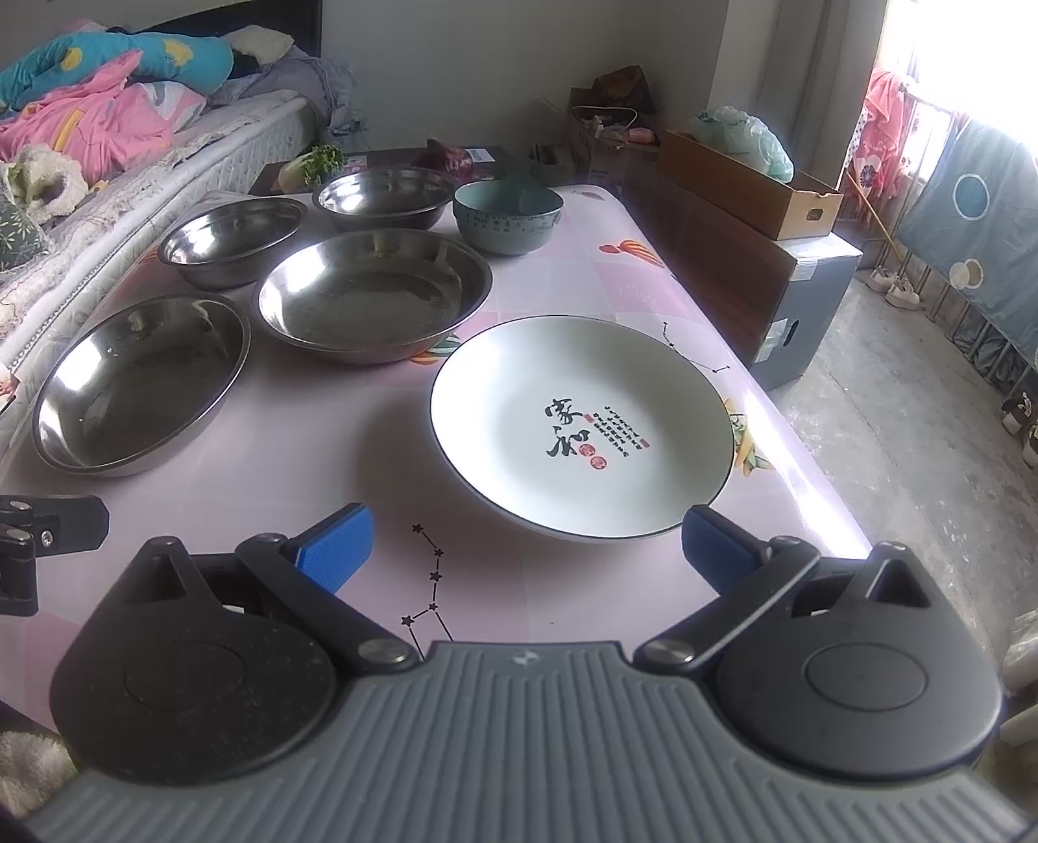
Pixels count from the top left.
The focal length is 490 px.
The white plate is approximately 7.2 inches in width.
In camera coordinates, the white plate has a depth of 12.1 inches.
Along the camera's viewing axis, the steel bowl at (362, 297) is 16.0 inches out.
